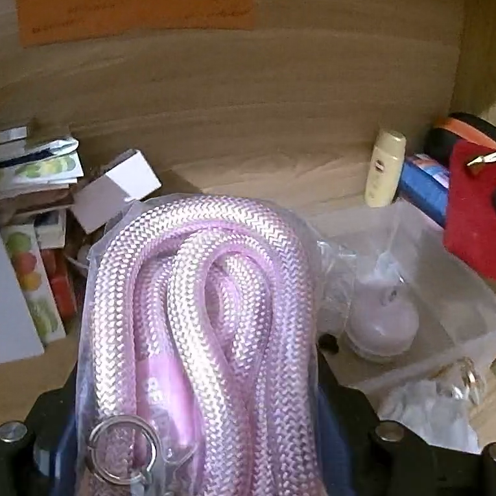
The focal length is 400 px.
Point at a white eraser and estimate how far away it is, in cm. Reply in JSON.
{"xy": [129, 180], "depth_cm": 30.2}
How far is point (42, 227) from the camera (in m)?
0.264
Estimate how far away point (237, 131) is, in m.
0.387
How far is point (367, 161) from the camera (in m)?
0.464
